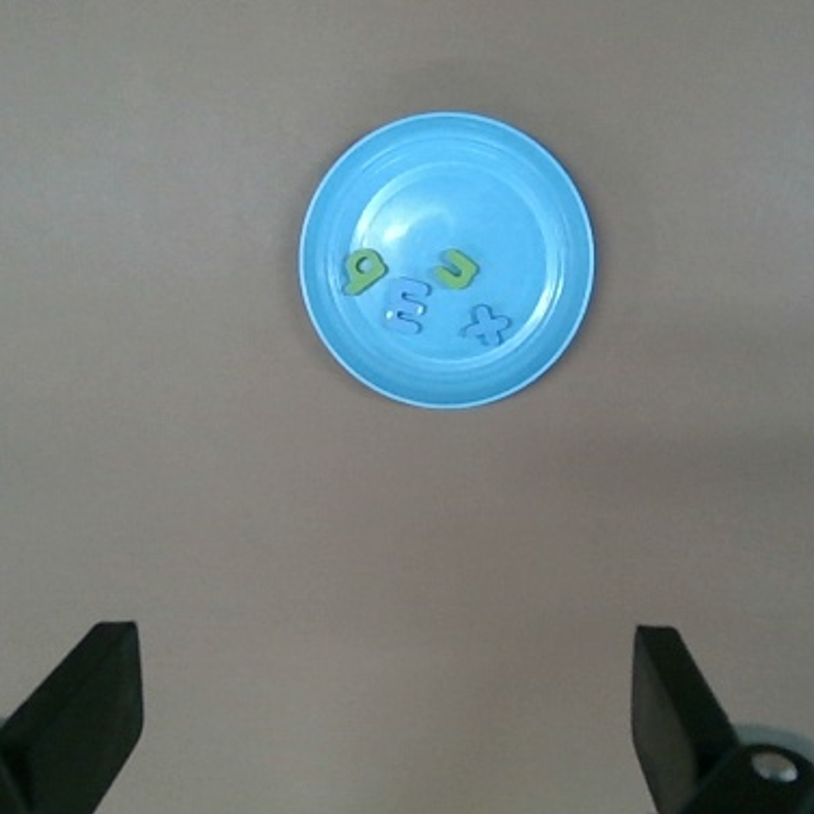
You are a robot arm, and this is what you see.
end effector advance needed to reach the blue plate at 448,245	43.0 cm
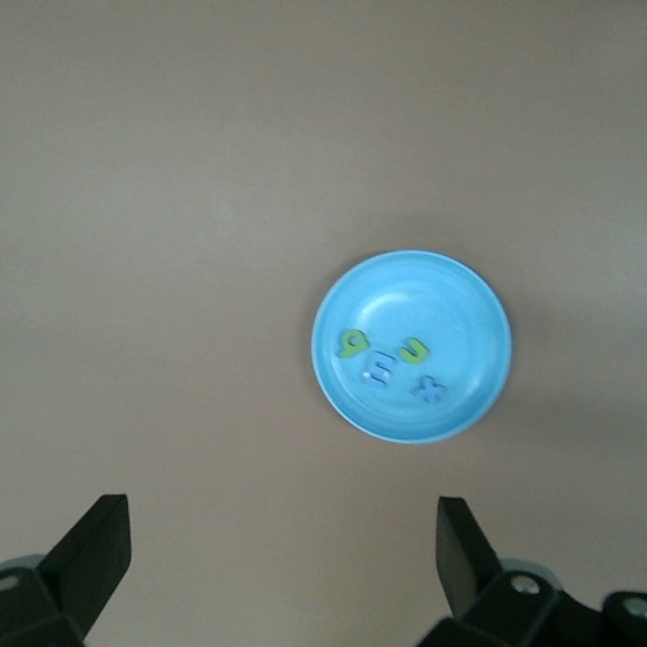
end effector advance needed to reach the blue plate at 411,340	39.1 cm
